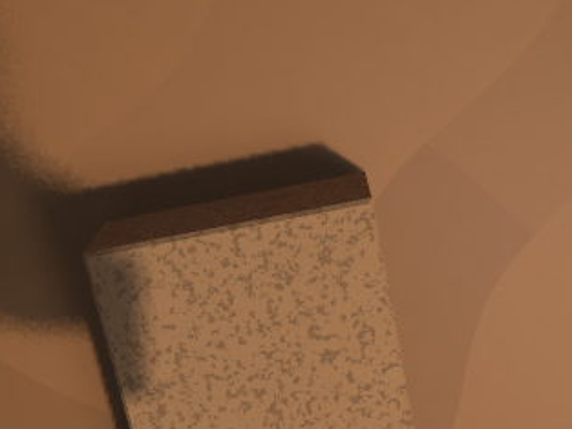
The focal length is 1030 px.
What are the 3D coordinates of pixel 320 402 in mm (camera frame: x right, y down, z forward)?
(6, 34, 182)

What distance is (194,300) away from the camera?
17.8cm

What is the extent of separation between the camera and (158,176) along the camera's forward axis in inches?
7.78

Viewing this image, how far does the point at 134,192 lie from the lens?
19.9 centimetres

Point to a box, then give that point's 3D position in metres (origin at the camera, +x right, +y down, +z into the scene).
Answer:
[262, 376], at (-0.004, 0.029, 0.181)

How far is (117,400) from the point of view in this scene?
0.685 feet

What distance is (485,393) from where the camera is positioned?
20.7cm

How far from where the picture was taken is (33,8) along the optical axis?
0.626 ft

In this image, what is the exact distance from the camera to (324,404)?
0.598ft

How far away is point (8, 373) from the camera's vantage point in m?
0.208
